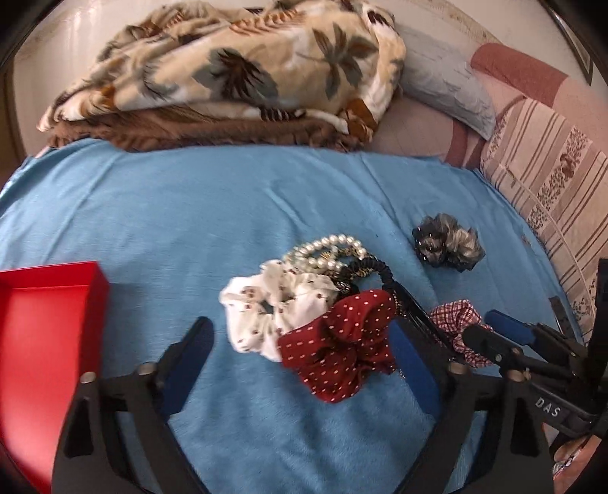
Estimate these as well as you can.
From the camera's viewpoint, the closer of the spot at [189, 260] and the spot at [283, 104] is the spot at [189, 260].
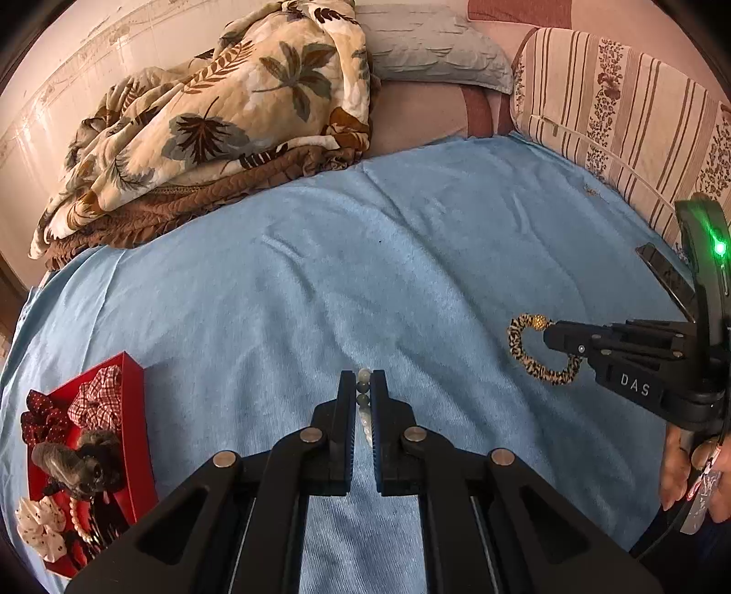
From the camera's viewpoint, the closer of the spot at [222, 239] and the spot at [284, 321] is the spot at [284, 321].
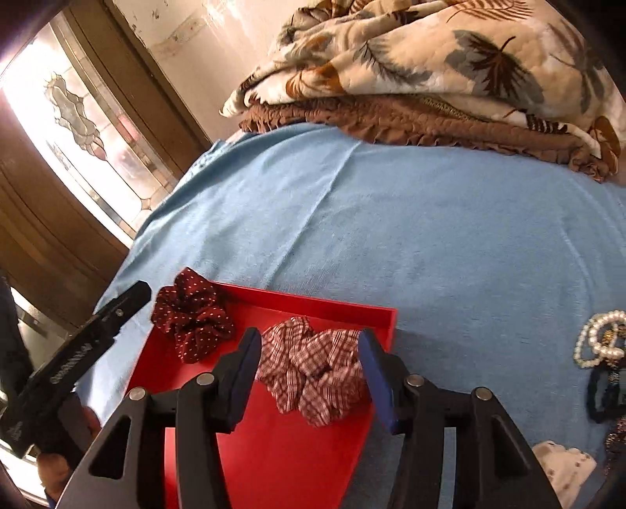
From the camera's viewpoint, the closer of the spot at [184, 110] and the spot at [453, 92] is the spot at [453, 92].
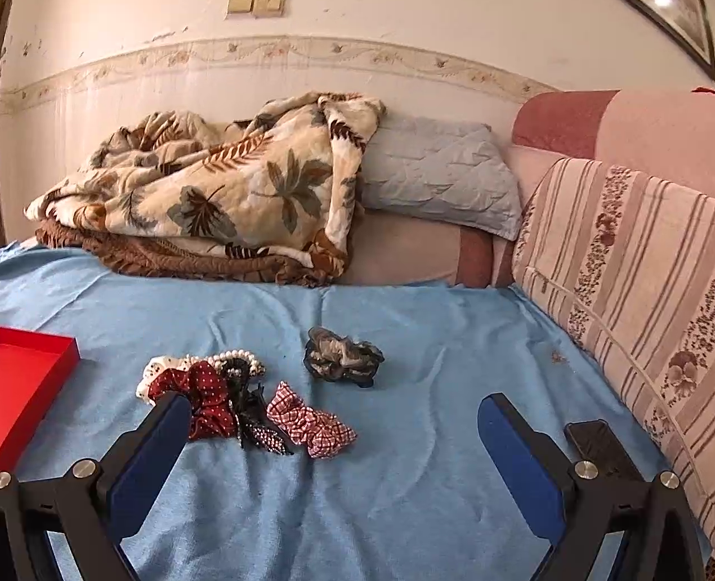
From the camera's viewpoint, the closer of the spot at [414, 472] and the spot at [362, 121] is the spot at [414, 472].
